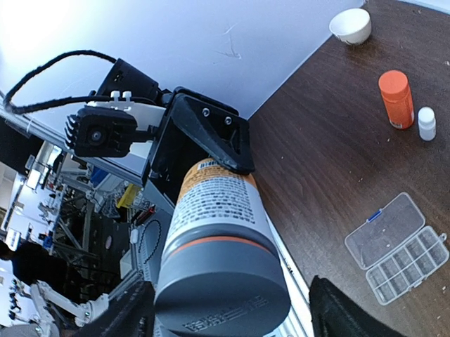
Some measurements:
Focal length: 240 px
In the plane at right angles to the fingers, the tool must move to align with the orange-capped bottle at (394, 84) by 261mm to the right and 87mm up.
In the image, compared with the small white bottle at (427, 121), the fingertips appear lower.
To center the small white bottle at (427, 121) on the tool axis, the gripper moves 316mm to the right and 40mm up.
